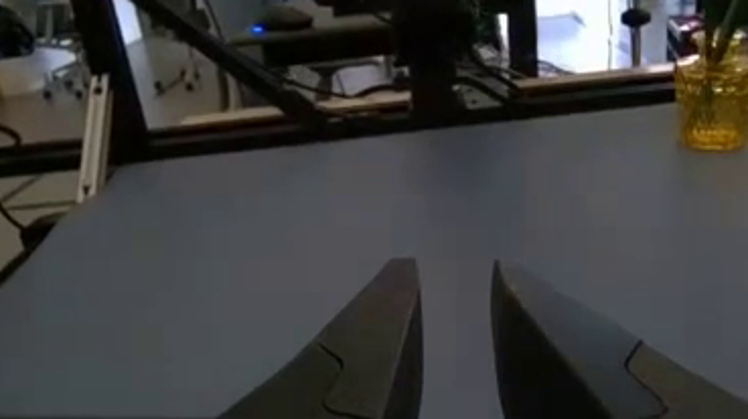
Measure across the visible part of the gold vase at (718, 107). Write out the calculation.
Real size: about 7.9 cm
Edges: (718, 63), (718, 150)
Apparent size = 150 - 63 = 87 px
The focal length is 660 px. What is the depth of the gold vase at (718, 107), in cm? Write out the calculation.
Distance from the camera = focal length * real size / apparent size = 660 * 7.9 / 87 = 59.9 cm
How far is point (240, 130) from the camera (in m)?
0.792
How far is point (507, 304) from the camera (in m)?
0.090
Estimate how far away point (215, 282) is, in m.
0.479
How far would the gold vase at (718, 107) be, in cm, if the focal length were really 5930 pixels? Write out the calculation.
Distance from the camera = focal length * real size / apparent size = 5930 * 7.9 / 87 = 538.5 cm
